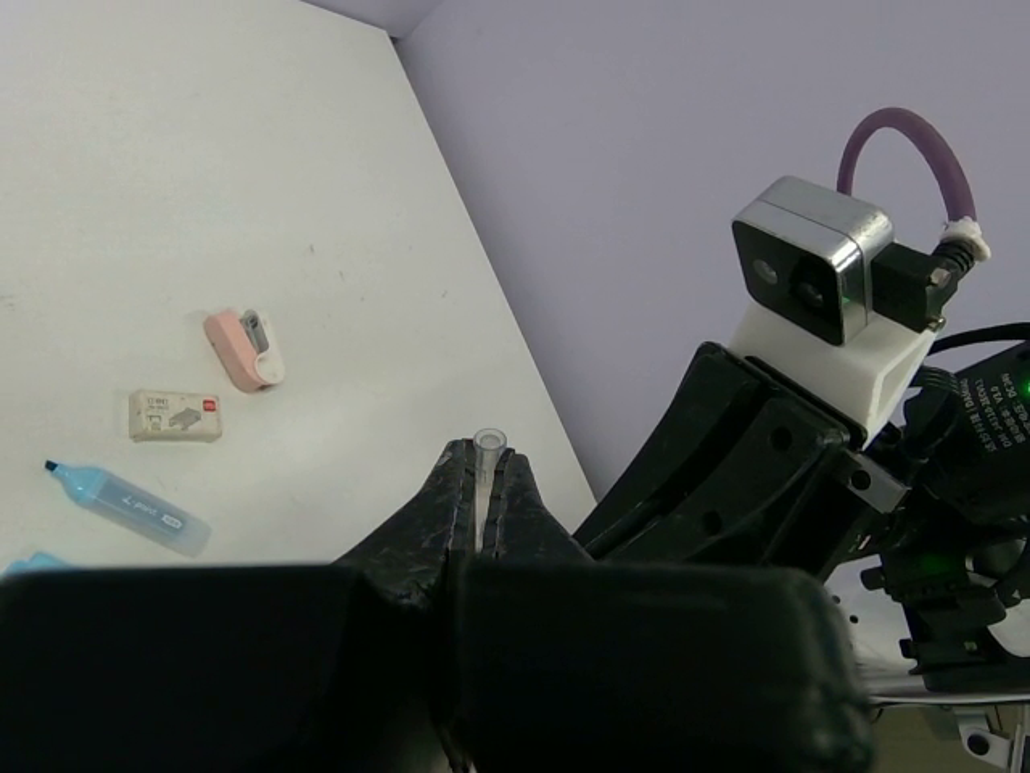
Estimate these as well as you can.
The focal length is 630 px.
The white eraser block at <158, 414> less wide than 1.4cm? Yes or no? No.
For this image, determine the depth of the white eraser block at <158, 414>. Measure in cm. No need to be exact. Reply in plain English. 41cm or so.
